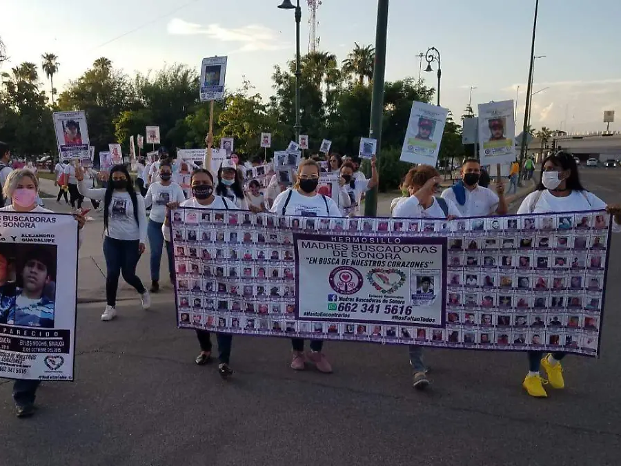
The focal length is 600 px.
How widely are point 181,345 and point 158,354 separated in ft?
1.10

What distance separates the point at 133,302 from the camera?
25.1 feet

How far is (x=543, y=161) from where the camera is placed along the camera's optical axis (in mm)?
5466

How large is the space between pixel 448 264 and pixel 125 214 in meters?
3.55

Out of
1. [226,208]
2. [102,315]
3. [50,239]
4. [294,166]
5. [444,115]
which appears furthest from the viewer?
[294,166]

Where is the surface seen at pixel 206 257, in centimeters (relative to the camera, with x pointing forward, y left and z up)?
(506, 88, -21)

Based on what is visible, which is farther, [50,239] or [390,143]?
[390,143]

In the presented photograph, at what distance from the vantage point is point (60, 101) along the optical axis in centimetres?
6054

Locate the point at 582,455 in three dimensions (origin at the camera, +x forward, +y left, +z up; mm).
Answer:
(3829, -1687, -1385)

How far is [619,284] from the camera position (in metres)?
8.96

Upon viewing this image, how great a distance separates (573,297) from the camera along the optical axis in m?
4.68

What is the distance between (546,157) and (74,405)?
14.1ft

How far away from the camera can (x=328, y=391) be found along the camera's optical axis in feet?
15.6

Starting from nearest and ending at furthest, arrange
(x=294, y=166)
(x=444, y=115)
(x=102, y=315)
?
(x=102, y=315)
(x=444, y=115)
(x=294, y=166)

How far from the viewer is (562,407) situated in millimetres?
4554

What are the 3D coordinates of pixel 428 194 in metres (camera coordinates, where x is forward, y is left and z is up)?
(5.00, -0.96, 0.32)

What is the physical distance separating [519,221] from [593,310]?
2.84ft

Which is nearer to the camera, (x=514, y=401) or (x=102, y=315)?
(x=514, y=401)

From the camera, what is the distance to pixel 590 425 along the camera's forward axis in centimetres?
426

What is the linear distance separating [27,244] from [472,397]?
11.5ft

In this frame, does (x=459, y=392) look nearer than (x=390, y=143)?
Yes

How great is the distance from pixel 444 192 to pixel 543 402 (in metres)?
2.36

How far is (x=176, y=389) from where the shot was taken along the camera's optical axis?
4705 mm
